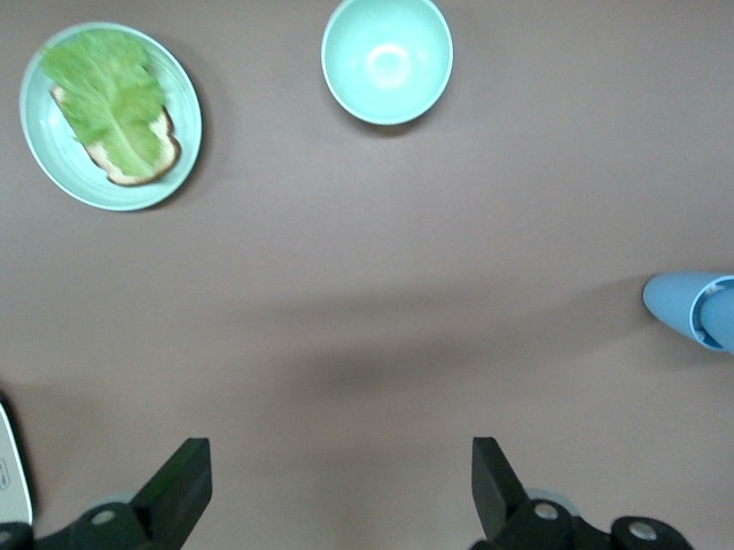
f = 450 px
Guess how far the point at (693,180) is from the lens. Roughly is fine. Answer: ~52 cm.
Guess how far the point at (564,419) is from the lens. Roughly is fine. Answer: ~58 cm.
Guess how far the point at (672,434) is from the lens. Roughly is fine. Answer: ~58 cm.
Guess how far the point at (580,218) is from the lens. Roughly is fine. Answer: ~53 cm.
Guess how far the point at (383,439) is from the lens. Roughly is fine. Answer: ~58 cm.
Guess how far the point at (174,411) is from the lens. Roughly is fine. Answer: ~58 cm.
